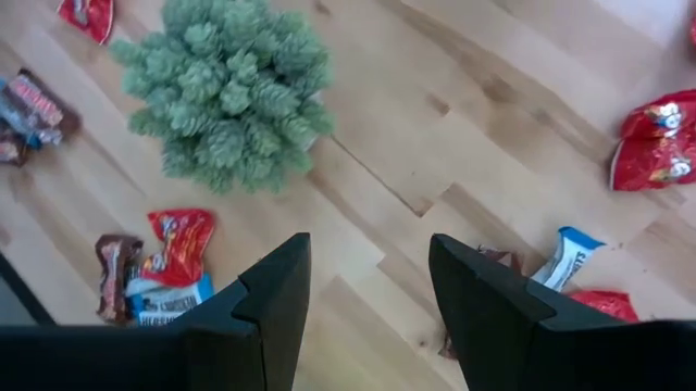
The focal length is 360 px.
If I add a logo on one half, which half makes it overlap the red candy at (182,226), right or left?
left
If the robot grabbed at the view's centre and missed the dark brown candy bar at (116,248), which way should the next attempt move, left or right?
left
Would tapping the red candy at (182,226) from the right move it closer to the middle of the image?
no
To turn away from the dark brown candy bar, should the wrist camera pan right or left?
right
